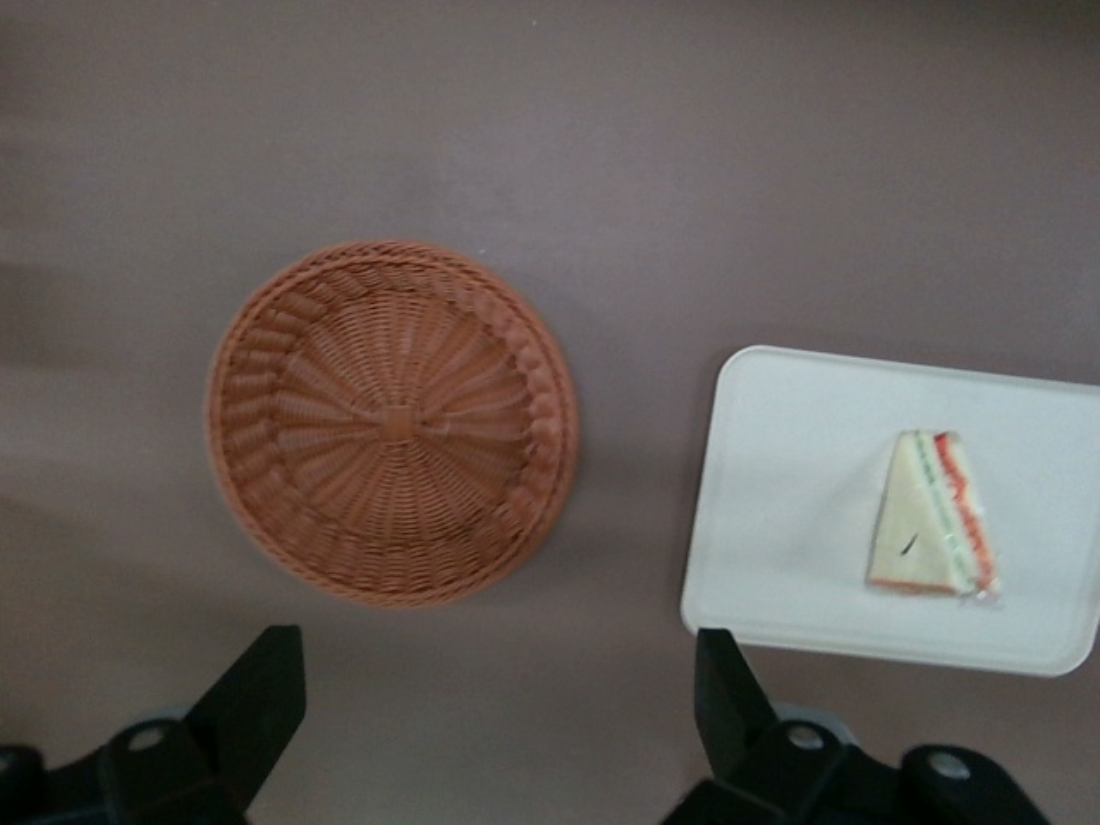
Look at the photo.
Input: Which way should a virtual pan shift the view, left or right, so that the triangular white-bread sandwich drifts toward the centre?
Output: Right.
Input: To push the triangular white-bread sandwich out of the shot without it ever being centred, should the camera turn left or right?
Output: Left.
